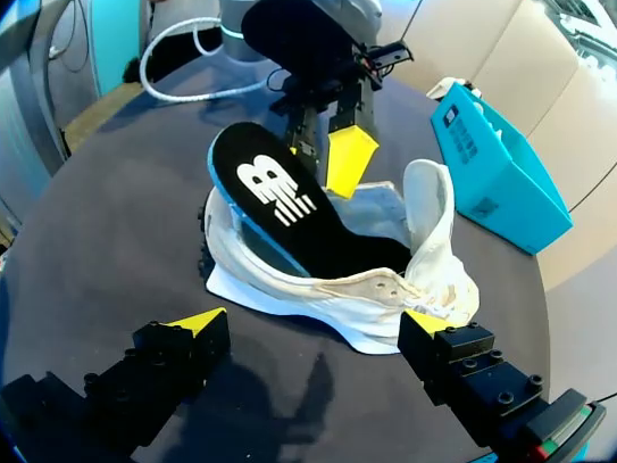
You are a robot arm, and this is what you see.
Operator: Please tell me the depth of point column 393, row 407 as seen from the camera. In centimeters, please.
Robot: About 18.2 centimeters
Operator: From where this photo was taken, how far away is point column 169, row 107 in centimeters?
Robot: About 32.2 centimeters
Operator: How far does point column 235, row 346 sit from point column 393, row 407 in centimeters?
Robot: About 16.8 centimeters
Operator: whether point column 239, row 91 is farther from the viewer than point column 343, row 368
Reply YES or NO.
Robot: YES
